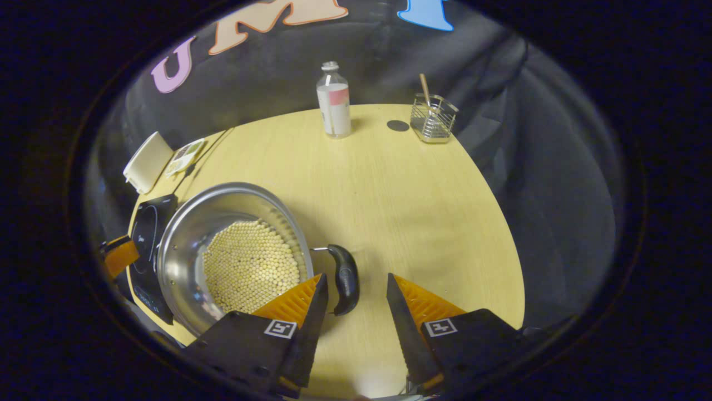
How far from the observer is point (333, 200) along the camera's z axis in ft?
0.960

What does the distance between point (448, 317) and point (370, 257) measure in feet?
0.581

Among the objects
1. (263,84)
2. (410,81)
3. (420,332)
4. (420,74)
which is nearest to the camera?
(420,332)

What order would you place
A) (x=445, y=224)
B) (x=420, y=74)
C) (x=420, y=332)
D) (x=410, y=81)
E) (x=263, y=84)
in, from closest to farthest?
(x=420, y=332) → (x=445, y=224) → (x=420, y=74) → (x=263, y=84) → (x=410, y=81)

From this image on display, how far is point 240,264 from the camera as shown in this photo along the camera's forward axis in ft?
0.749

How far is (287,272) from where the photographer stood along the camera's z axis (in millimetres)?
224

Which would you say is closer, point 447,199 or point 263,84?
point 447,199

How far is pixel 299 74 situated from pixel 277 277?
533mm

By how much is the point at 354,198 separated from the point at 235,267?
24.1cm

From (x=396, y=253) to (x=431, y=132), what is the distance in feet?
0.995

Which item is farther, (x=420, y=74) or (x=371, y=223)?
(x=420, y=74)

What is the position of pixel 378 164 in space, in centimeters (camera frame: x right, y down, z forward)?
(4.2, -8.9, 33.7)

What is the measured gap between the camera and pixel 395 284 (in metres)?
0.123

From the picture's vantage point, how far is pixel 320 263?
234 millimetres

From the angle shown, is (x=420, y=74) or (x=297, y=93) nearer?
(x=420, y=74)

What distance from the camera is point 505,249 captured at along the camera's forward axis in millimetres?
231

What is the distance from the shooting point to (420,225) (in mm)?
265

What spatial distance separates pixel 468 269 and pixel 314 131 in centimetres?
46.2

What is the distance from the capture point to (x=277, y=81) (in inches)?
13.52

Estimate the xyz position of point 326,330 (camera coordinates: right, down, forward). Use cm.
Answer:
(-4.1, 18.9, 18.0)

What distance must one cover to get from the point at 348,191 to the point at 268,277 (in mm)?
204

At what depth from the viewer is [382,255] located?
0.789 feet

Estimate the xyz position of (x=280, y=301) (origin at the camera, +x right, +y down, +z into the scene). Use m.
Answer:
(-0.050, 0.072, 0.094)
